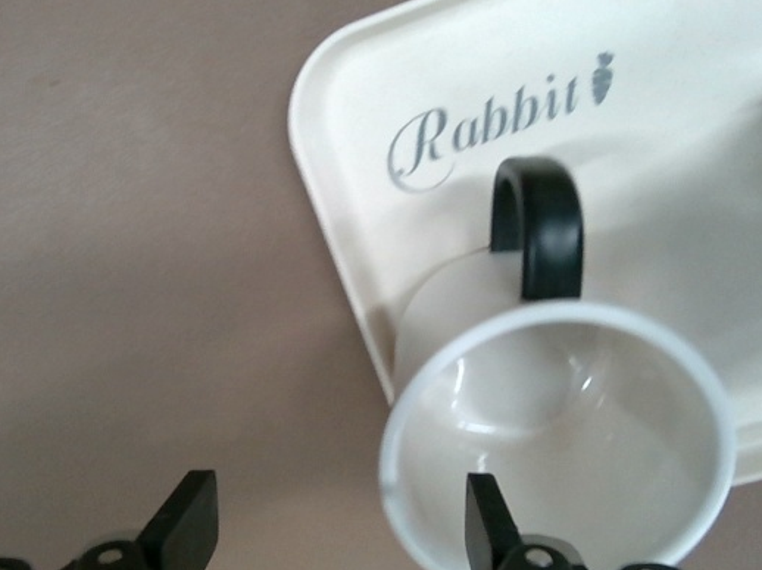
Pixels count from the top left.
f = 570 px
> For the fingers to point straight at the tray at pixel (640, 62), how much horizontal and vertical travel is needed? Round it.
10cm right, 14cm up
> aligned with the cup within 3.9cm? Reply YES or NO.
NO
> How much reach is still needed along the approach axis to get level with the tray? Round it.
4cm
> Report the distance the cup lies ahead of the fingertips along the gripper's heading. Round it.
7cm
